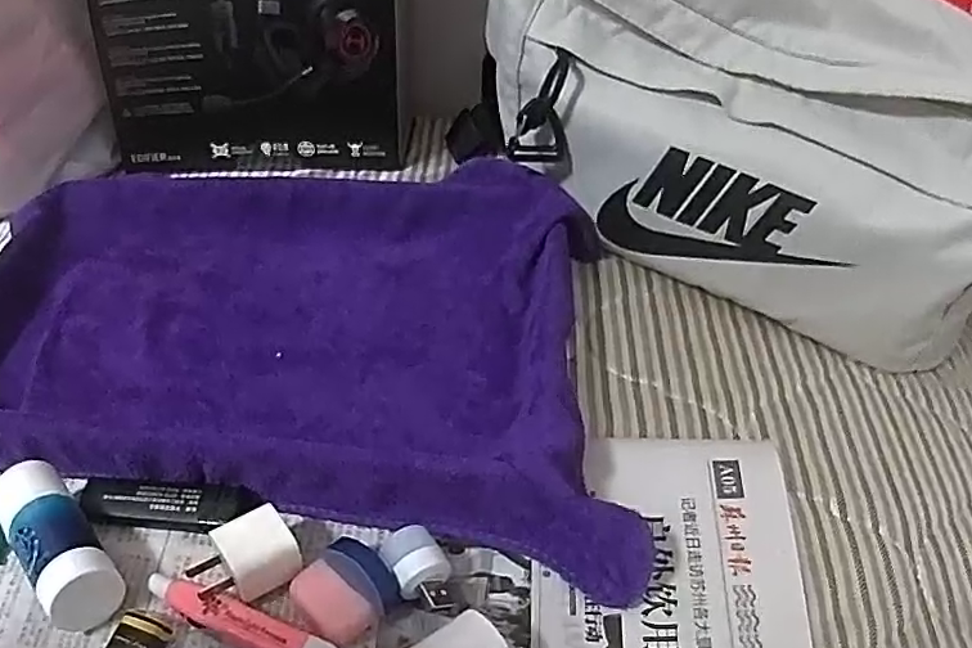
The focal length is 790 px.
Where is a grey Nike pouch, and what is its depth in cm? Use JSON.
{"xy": [808, 134], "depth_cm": 34.4}
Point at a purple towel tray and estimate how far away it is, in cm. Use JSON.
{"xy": [280, 340], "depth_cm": 40.4}
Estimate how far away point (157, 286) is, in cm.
43.8
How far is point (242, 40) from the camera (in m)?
0.452
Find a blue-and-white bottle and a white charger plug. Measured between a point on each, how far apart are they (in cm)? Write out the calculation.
Blue-and-white bottle: at (58, 541), depth ≈ 28.9 cm
White charger plug: at (255, 552), depth ≈ 29.8 cm
Gap in the image plane ≈ 8.2 cm
Depth gap = 29.8 − 28.9 = 0.9 cm
Distance = √(gap in the image plane² + depth gap²) = √(8.2² + 0.9²) = 8.2 cm
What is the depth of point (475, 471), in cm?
30.7
